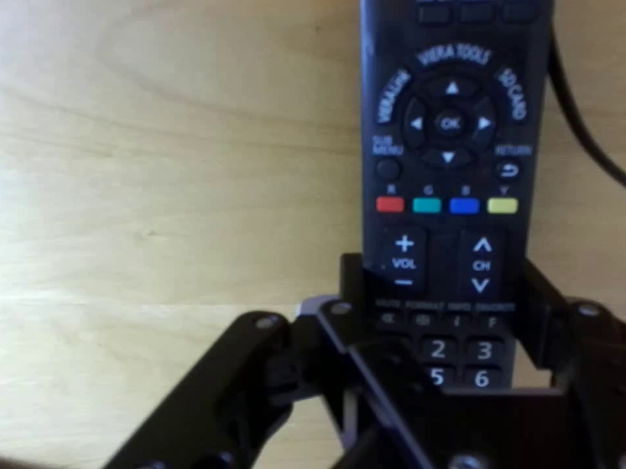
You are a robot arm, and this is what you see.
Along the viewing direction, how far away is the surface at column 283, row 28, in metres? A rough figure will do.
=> Around 0.15m.
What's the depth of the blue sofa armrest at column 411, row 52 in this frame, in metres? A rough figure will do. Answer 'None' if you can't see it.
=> None
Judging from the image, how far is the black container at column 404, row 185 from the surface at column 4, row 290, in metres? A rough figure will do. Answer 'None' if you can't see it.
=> None
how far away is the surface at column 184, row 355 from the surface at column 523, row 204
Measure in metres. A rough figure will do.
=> 0.15m or so.
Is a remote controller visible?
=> yep
